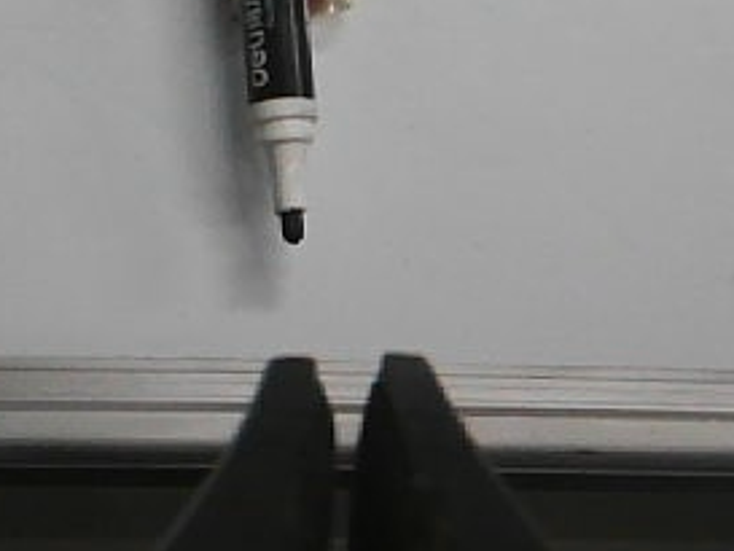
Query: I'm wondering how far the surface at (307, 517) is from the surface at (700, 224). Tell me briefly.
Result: Estimated: 23.2 centimetres.
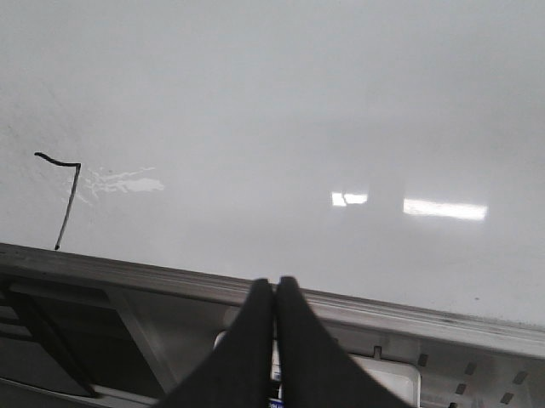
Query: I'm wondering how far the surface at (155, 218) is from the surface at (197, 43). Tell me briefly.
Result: Estimated: 13.4 centimetres.
